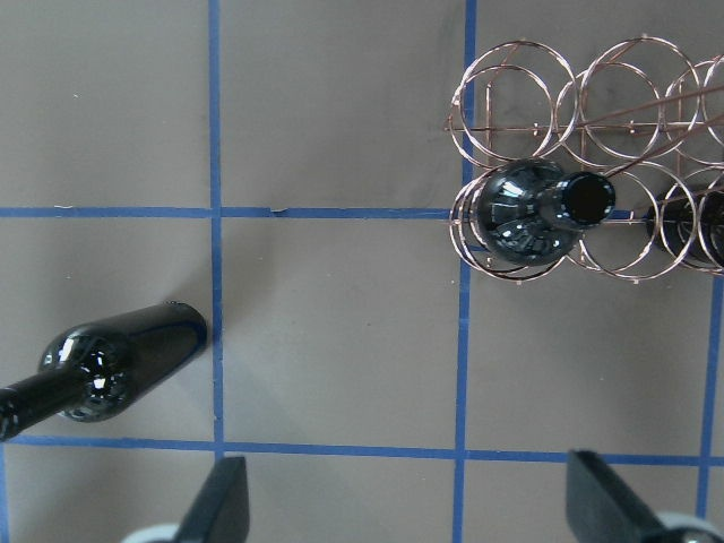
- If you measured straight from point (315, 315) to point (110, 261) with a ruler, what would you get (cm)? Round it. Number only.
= 21
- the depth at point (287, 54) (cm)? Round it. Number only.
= 49
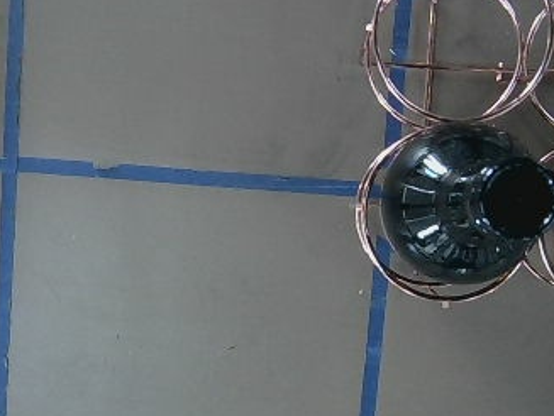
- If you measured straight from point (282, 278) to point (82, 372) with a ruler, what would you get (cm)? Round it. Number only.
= 15
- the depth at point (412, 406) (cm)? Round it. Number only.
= 50
